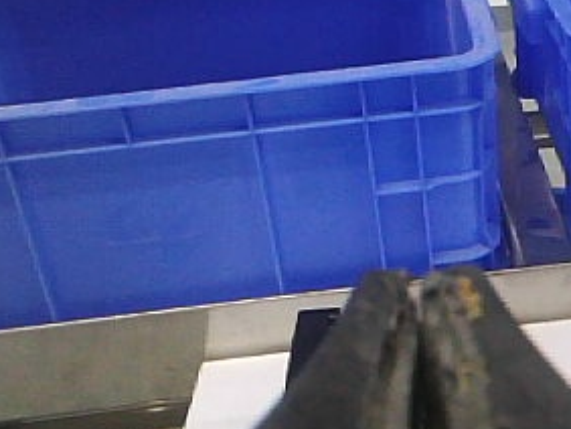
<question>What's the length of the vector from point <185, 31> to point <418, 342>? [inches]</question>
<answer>30.4 in</answer>
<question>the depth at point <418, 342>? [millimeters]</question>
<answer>115 mm</answer>
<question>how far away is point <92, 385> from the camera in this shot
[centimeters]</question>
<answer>65.6 cm</answer>
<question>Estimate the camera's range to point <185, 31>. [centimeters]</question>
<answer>86.1 cm</answer>
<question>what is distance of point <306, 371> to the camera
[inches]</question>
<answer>3.9 in</answer>
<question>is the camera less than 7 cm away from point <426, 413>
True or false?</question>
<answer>False</answer>
